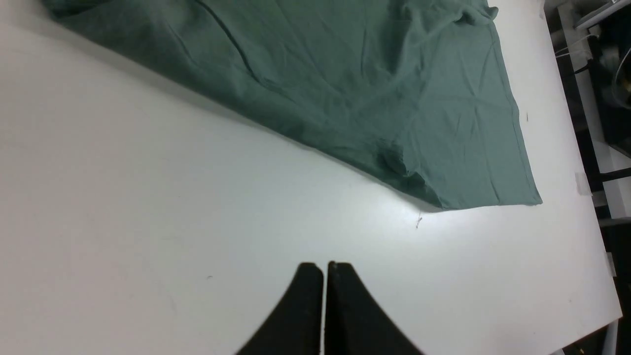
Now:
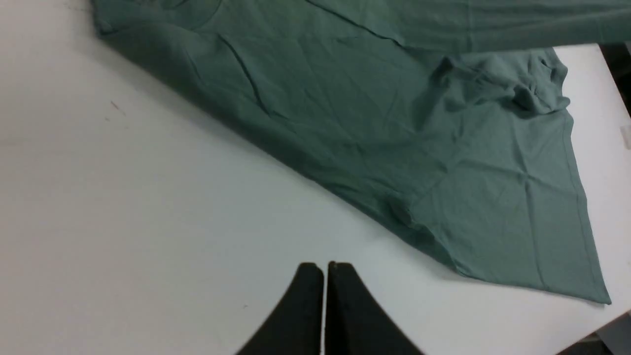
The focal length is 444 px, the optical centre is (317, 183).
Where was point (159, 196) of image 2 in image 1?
[130, 132]
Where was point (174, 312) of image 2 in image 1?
[126, 268]
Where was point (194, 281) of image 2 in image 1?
[156, 237]
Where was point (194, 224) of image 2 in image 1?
[166, 173]
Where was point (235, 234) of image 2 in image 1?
[210, 194]
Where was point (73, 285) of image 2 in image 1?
[8, 212]
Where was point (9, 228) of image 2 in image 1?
out of view
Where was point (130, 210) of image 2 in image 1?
[93, 140]
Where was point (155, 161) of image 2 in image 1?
[131, 91]
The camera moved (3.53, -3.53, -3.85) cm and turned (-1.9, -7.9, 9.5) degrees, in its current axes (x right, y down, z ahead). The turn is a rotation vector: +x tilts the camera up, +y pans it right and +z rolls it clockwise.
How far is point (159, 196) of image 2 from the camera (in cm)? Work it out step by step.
Same point in image 1: (130, 132)
Lens distortion: small
Corrected for the turn = (130, 132) rotated by (1.9, 7.9, -9.5) degrees = (191, 145)
Shift in y = 145 - 196 = -51 px
Pixels from centre = 145 - 183 = -38 px
Depth = (focal length * move down - pixels from centre * move ahead) / shift = (444 * (-3.53) - (-38) * (-3.85)) / (-51) = (-1567.32 - 146.3) / (-51) = -1713.62 / (-51) = 33.6 cm
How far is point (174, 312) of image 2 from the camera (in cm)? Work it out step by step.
Same point in image 1: (126, 268)
Lens distortion: small
Corrected for the turn = (126, 268) rotated by (1.9, 7.9, -9.5) degrees = (210, 273)
Shift in y = 273 - 312 = -39 px
Pixels from centre = 273 - 183 = 90 px
Depth = (focal length * move down - pixels from centre * move ahead) / shift = (444 * (-3.53) - 90 * (-3.85)) / (-39) = (-1567.32 - (-346.5)) / (-39) = -1220.82 / (-39) = 31.3 cm
